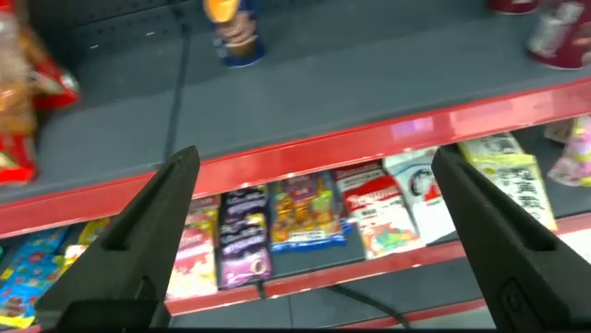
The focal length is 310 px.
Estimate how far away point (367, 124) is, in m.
0.318
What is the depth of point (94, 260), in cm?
7.5
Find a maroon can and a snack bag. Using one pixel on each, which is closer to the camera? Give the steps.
Maroon can: at (559, 45), depth ≈ 31.4 cm
Snack bag: at (243, 228), depth ≈ 71.9 cm
Comparison: 31.4 < 71.9
Closer: maroon can
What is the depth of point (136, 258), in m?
0.076
